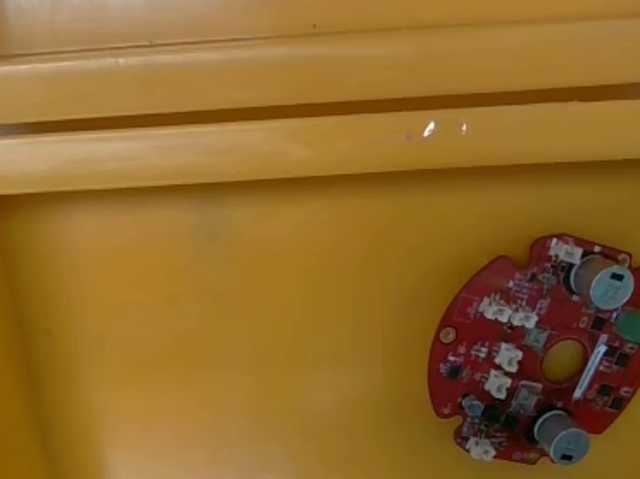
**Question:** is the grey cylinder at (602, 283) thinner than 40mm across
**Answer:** Yes

